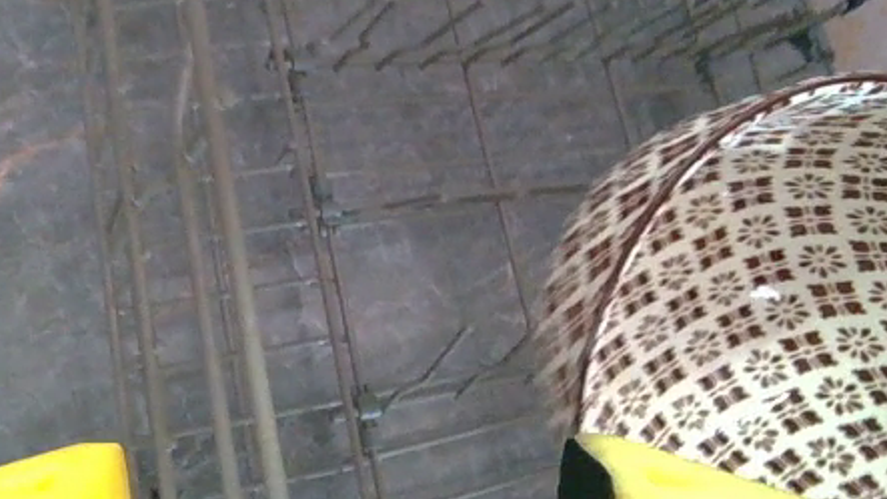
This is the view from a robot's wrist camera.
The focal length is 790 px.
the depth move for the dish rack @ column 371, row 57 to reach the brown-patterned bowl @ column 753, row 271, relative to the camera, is closer
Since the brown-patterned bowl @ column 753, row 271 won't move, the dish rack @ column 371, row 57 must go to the right in the image to meet it.
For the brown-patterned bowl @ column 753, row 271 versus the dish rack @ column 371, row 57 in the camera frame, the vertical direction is down.
